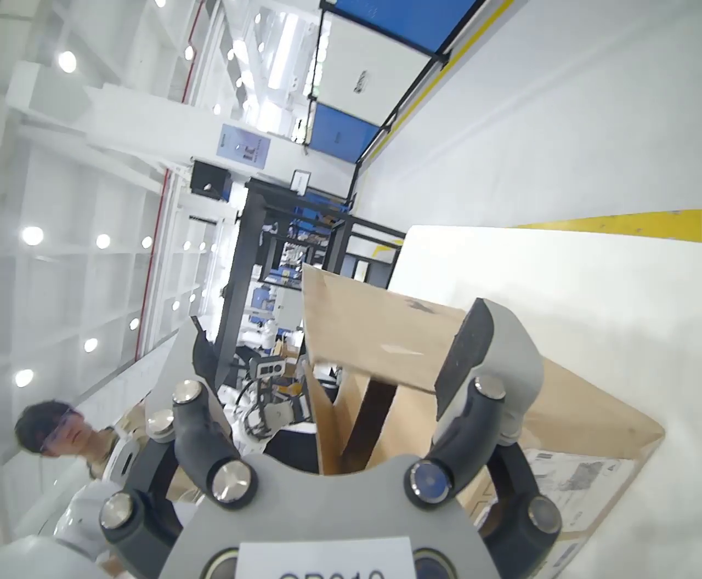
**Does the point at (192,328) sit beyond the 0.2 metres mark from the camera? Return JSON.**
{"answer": false}

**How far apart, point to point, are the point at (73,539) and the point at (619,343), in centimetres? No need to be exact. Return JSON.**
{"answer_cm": 84}

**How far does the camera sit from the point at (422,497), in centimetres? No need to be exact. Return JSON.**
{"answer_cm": 5}

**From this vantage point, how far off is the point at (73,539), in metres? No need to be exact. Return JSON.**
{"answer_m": 0.40}

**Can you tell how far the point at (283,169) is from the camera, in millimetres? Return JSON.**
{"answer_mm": 3233}

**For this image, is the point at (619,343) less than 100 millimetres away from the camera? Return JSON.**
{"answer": false}

